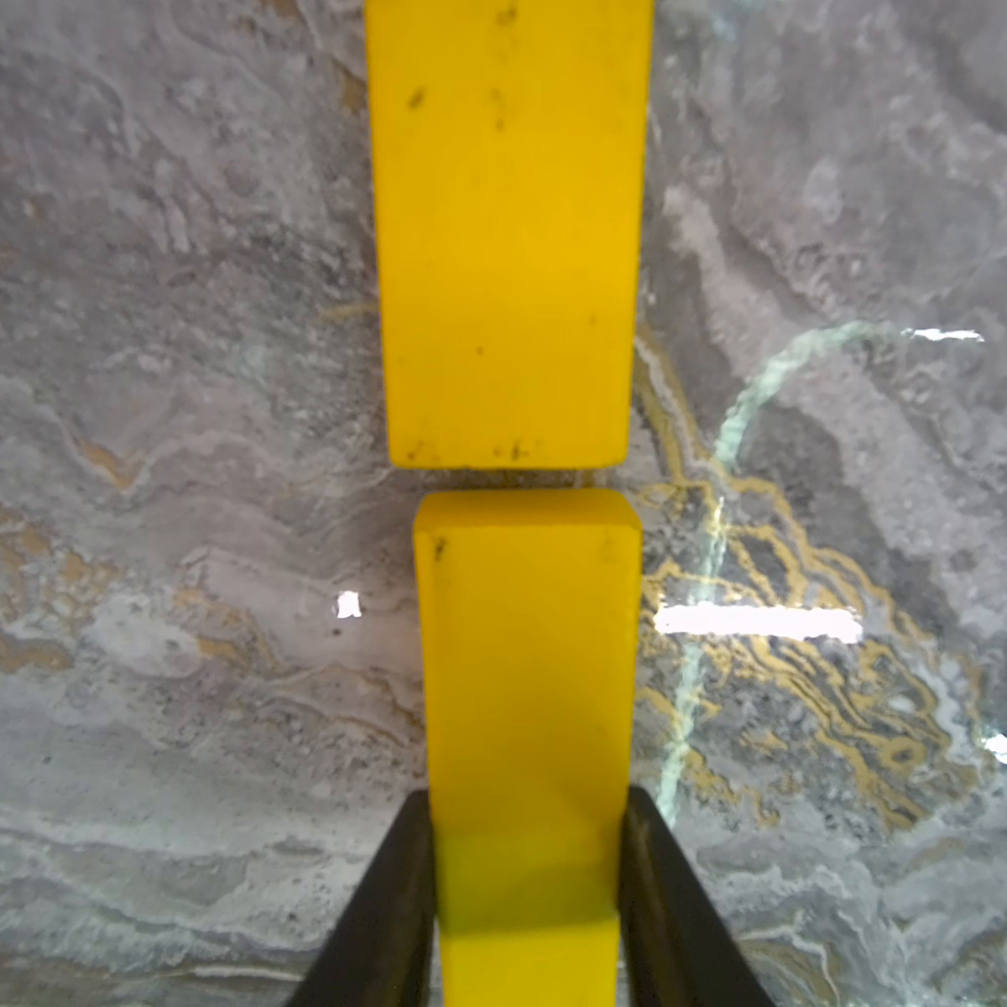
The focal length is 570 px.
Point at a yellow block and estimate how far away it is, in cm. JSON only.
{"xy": [504, 86], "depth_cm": 5.9}
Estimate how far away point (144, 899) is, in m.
0.106
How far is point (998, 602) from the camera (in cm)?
9.5
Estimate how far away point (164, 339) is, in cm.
7.9
